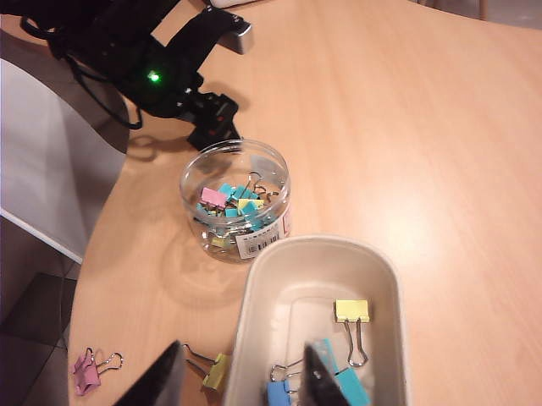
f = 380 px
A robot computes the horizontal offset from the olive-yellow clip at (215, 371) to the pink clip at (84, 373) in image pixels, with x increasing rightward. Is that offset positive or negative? negative
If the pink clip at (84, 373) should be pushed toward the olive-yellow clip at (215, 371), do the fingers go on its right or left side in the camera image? left
